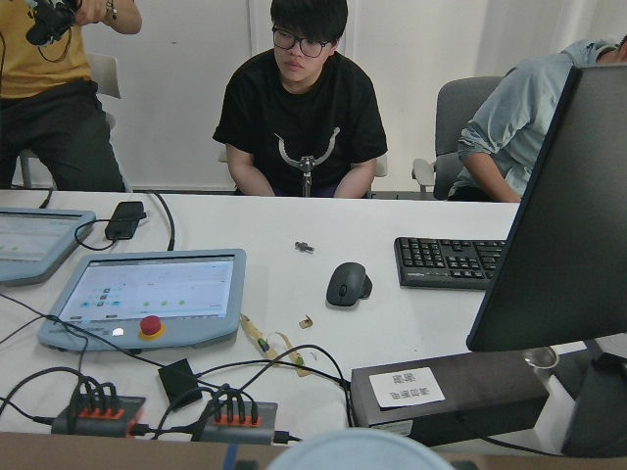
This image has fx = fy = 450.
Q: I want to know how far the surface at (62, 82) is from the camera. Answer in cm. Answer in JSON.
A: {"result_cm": 137.6}
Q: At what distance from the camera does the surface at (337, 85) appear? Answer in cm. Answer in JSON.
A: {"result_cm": 132.6}
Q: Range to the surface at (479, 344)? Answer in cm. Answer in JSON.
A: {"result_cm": 50.1}
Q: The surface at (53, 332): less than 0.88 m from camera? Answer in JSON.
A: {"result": true}
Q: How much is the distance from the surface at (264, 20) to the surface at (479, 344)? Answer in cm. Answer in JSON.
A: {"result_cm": 188.4}
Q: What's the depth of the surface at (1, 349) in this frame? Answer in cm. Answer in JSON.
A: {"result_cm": 68.2}
